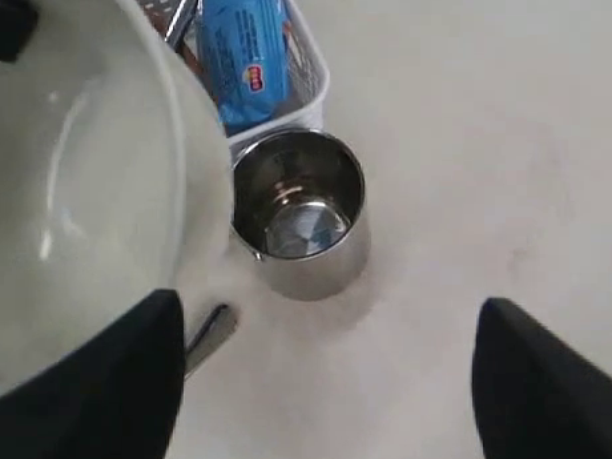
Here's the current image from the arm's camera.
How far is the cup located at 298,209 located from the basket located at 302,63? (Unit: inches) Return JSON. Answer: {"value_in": 3.2}
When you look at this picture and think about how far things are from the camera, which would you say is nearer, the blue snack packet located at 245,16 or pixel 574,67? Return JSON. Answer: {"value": "blue snack packet located at 245,16"}
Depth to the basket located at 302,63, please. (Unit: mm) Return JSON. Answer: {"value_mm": 316}
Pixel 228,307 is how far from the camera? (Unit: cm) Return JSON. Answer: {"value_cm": 36.9}
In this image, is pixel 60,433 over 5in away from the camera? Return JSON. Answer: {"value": false}
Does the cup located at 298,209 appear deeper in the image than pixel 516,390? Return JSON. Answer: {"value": true}
